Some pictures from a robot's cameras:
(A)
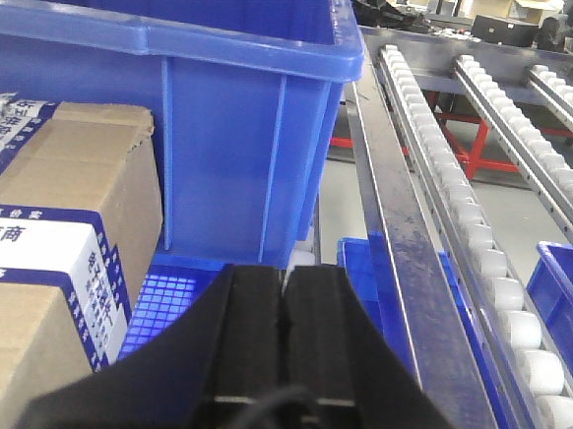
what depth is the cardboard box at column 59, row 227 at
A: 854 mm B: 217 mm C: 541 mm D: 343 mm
B
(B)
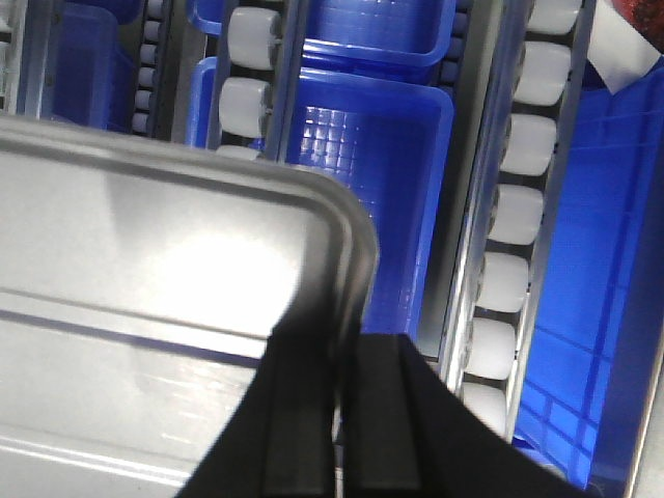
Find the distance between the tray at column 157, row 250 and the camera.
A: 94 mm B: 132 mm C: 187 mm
B
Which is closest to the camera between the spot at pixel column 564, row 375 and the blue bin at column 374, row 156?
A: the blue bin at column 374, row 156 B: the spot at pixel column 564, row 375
B
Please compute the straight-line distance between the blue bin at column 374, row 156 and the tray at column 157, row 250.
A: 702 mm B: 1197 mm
A
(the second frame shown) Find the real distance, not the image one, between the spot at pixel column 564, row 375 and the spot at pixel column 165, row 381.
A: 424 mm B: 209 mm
A
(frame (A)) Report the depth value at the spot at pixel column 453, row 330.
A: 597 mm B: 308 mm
B
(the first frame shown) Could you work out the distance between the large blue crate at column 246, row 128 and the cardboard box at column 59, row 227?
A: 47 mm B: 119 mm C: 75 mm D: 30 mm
B
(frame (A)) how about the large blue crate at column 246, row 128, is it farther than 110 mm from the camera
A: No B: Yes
B
